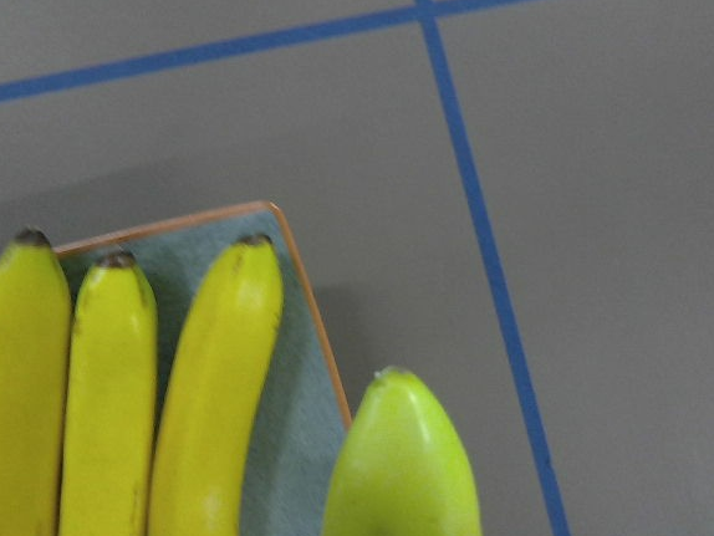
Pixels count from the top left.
Input: If I'm looking through this camera, how far away is the point at 432,239 (cm)?
Output: about 34.2 centimeters
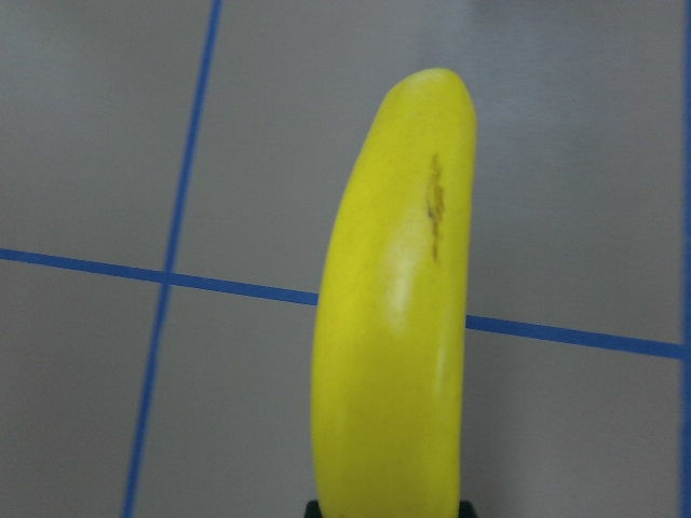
Input: If I'm looking through this camera, how far away is the point at 595,481 (cm)?
Output: about 34.0 centimeters
